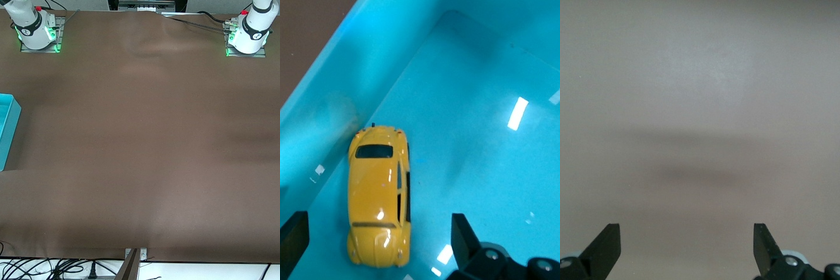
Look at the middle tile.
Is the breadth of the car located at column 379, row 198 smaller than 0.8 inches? no
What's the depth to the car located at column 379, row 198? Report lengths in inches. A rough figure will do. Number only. 6
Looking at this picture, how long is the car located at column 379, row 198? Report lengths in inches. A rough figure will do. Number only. 4
